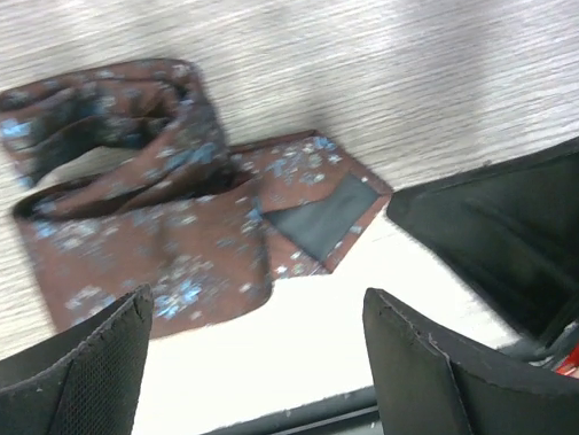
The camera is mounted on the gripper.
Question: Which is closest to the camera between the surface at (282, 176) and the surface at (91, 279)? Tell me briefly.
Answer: The surface at (91, 279) is nearer.

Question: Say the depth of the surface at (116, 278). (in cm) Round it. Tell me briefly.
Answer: It's about 18 centimetres away.

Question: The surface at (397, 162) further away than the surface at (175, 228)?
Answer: Yes

